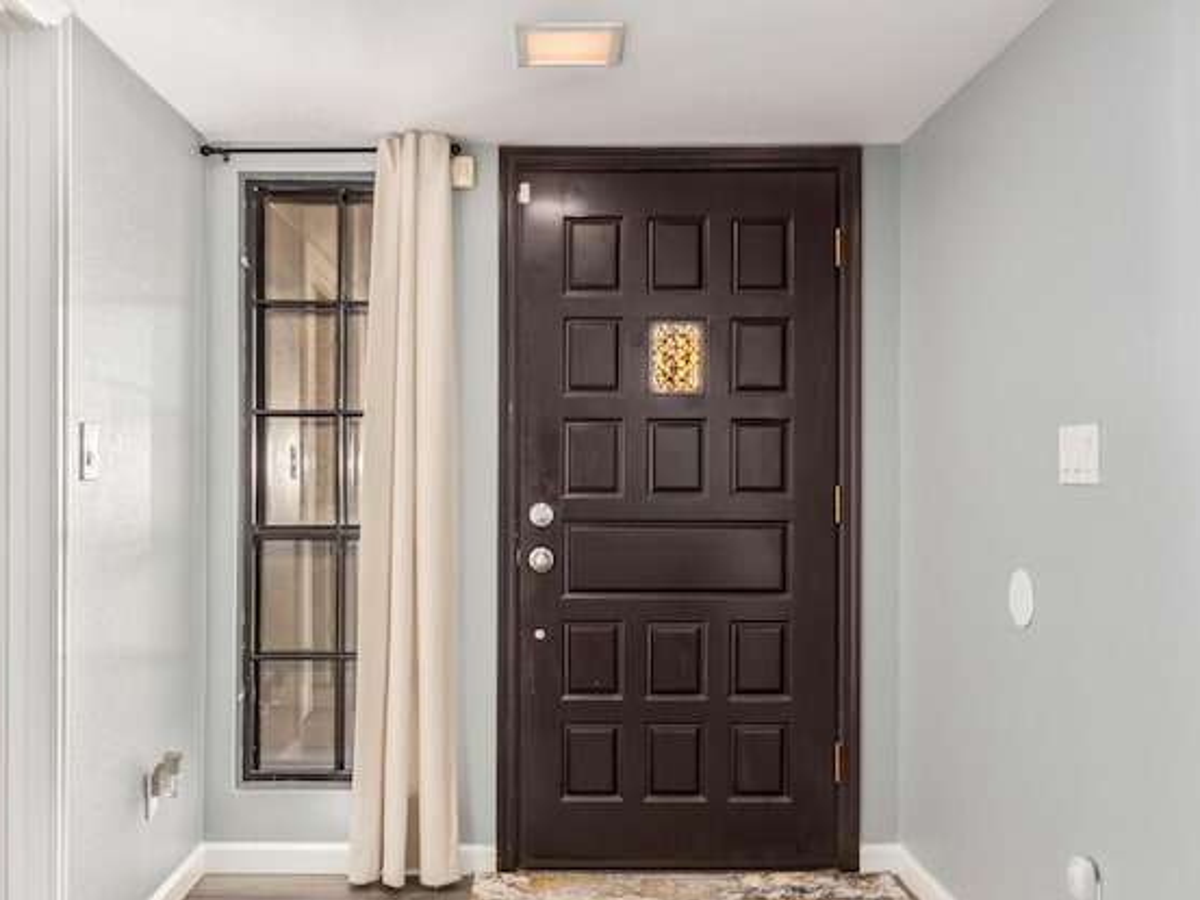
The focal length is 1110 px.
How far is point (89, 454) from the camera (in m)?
2.60
